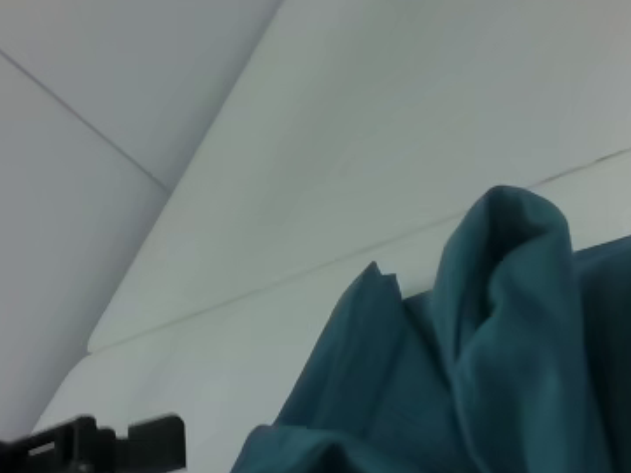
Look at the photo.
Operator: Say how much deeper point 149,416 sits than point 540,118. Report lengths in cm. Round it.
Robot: around 16 cm
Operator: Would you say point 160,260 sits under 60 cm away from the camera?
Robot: no
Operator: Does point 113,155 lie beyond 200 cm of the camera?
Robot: no
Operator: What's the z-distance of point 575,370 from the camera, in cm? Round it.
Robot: around 37 cm
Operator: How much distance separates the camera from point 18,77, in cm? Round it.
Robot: around 104 cm
